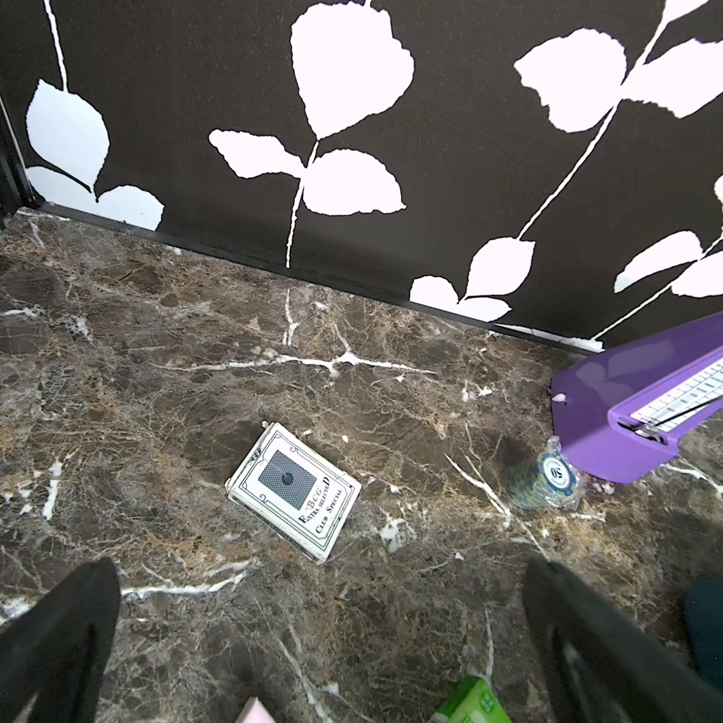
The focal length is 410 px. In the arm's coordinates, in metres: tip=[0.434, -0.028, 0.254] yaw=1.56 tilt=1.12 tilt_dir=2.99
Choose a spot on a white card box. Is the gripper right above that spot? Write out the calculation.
White card box: pixel (293, 490)
Where the gripper would land: (230, 638)
Offset right in the image ≈ 0.034 m
Offset up in the image ≈ 0.091 m
Image right, in the arm's axes = (cos(yaw), sin(yaw)) = (cos(1.56), sin(1.56)) = (0.011, 1.000)
Image up, in the arm's axes = (-sin(yaw), cos(yaw)) = (-1.000, 0.011)
Move = offset right × image right + offset up × image up = 0.034 × (0.011, 1.000) + 0.091 × (-1.000, 0.011) = (-0.091, 0.035) m
Goal = tip + move = (0.434, -0.028) + (-0.091, 0.035) = (0.343, 0.007) m
Length of the move = √((-0.091)² + 0.035²) = 0.097 m
Lined up (within 0.02 m)? 0.097 ≥ 0.02, so no
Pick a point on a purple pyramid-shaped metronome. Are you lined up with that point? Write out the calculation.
Purple pyramid-shaped metronome: pixel (668, 400)
Where the gripper would land: (230, 638)
Offset right in the image ≈ 0.364 m
Offset up in the image ≈ 0.171 m
Image right, in the arm's axes = (cos(yaw), sin(yaw)) = (cos(1.56), sin(1.56)) = (0.011, 1.000)
Image up, in the arm's axes = (-sin(yaw), cos(yaw)) = (-1.000, 0.011)
Move = offset right × image right + offset up × image up = 0.364 × (0.011, 1.000) + 0.171 × (-1.000, 0.011) = (-0.167, 0.366) m
Goal = tip + move = (0.434, -0.028) + (-0.167, 0.366) = (0.267, 0.338) m
Length of the move = √((-0.167)² + 0.366²) = 0.402 m
Lined up (within 0.02 m)? 0.402 ≥ 0.02, so no
